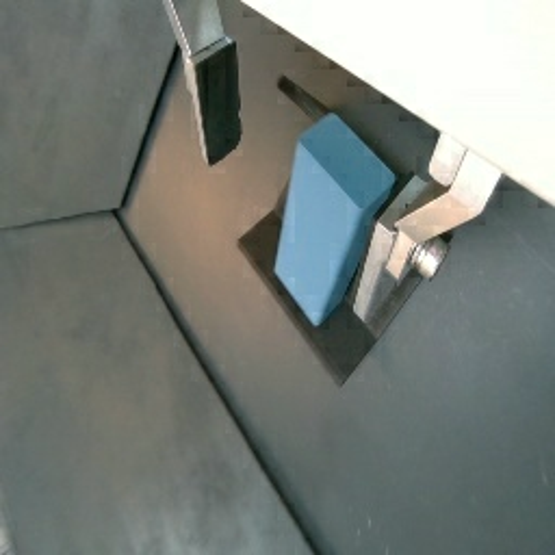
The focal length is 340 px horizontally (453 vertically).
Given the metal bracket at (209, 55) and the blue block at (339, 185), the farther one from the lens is the blue block.
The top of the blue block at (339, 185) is 9.1cm above the work surface.
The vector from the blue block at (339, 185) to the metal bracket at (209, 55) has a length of 7.9cm.
